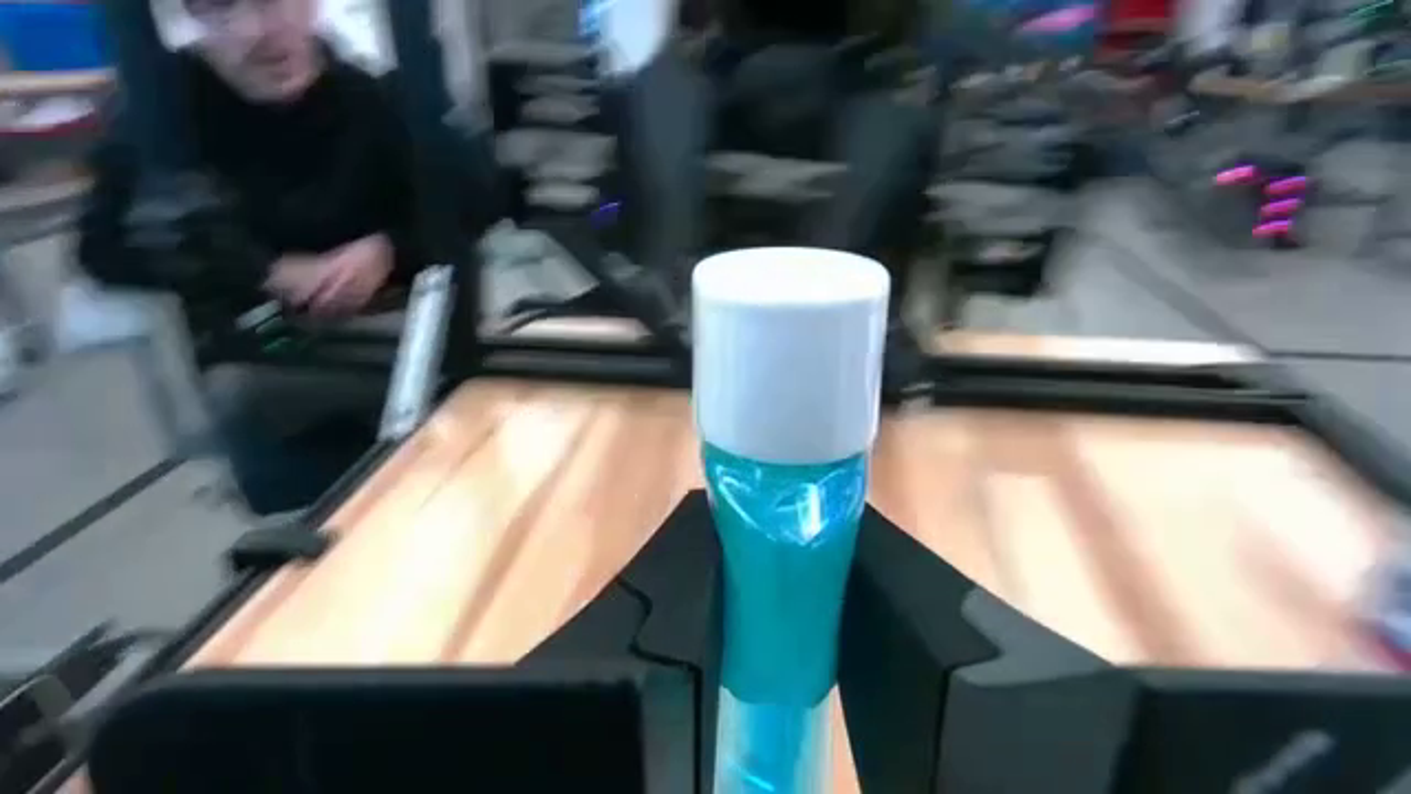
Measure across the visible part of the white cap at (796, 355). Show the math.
Actual span: about 2.1 cm
Edges: (695, 355), (880, 355)
Span in the image = 880 - 695 = 185 px
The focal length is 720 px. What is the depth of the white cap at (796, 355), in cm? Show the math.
Distance = focal length * actual span / span in the image = 720 * 2.1 / 185 = 8.2 cm
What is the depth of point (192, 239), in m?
0.65
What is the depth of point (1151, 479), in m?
0.53
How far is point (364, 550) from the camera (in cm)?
45.6
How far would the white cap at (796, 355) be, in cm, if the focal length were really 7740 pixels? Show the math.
Distance = focal length * actual span / span in the image = 7740 * 2.1 / 185 = 87.9 cm
